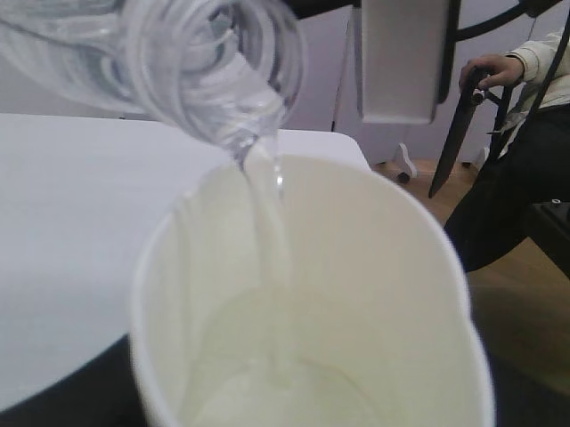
The point at (446, 166) is at a depth of 40.7 in.
Along the viewing axis, the point at (313, 61) lies beyond the point at (43, 207) by 43.8 in.
The depth of the point at (411, 148) is 66.7 in.
Measured from the camera, the point at (443, 121) is 65.0 in away.
